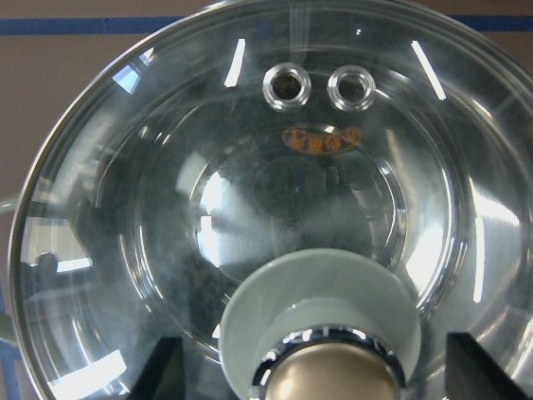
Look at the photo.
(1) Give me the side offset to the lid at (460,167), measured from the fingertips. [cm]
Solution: Right by 8.1 centimetres
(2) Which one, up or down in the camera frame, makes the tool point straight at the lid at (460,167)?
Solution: Up
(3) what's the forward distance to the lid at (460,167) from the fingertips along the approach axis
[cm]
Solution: About 6.9 centimetres
